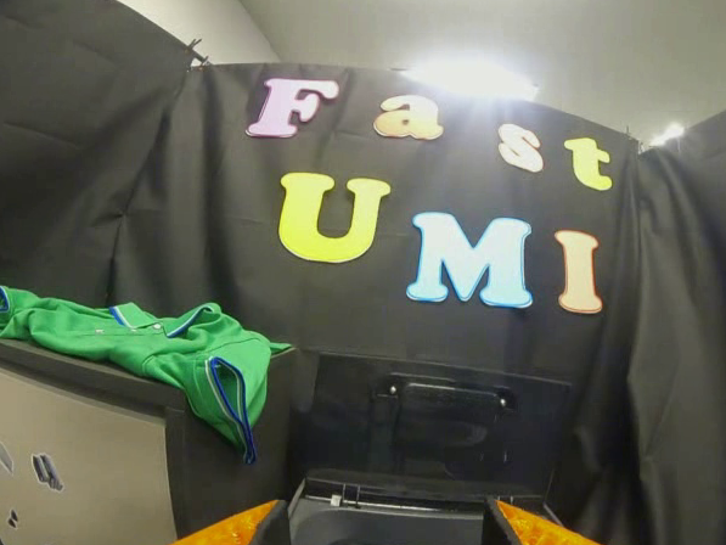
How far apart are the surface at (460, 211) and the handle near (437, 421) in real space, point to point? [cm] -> 82.5 cm.
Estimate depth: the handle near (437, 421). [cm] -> 48.3 cm.
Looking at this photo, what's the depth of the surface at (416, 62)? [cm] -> 149.0 cm.
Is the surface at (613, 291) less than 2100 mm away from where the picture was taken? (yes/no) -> Yes.
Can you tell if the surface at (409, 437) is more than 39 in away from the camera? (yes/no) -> No.
